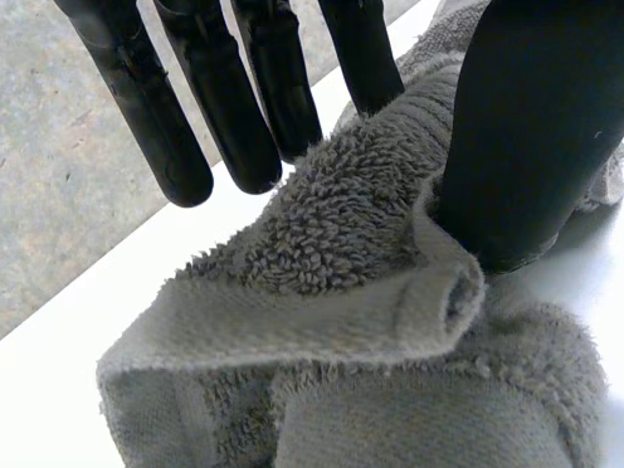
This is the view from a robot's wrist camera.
- depth of the spot at pixel [87, 228]: 615 mm
- sensor-to-spot at pixel [39, 88] distance: 569 mm
- Euclidean the spot at pixel [103, 91]–the spot at pixel [87, 228]: 167 mm
- the spot at pixel [82, 409]/the spot at pixel [103, 91] closer to camera: the spot at pixel [82, 409]
- the spot at pixel [347, 97] depth value: 611 mm
- the spot at pixel [66, 93] z-depth: 582 mm
- the spot at pixel [61, 159] depth from viewpoint: 590 mm
